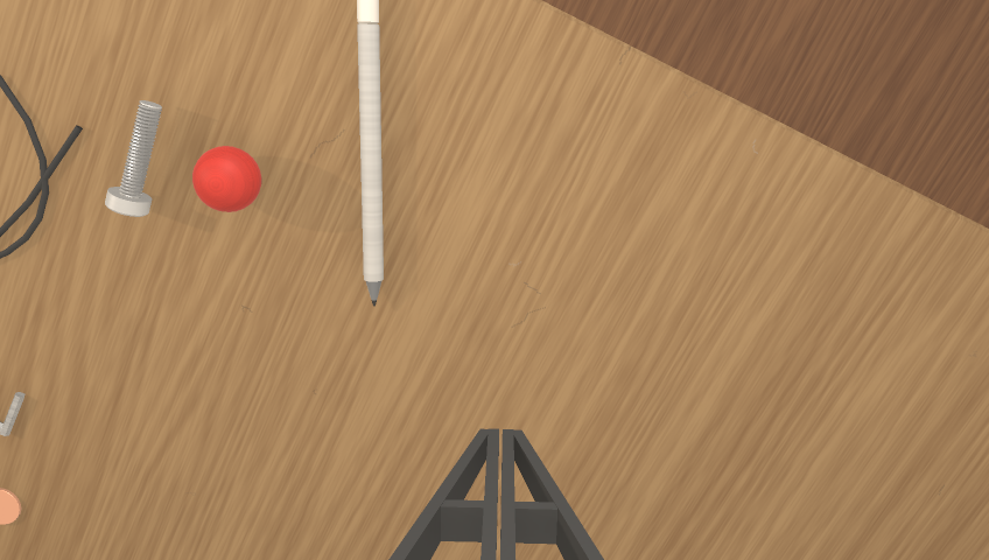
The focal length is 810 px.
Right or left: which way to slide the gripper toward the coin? left
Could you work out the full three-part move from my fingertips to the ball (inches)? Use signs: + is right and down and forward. -4.7, -0.9, 7.8
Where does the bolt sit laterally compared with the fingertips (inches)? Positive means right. -6.5
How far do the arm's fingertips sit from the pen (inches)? 9.0
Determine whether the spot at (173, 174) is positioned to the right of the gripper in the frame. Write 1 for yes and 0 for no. 0
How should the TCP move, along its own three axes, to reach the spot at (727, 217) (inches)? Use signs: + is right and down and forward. 4.1, -0.1, 8.9
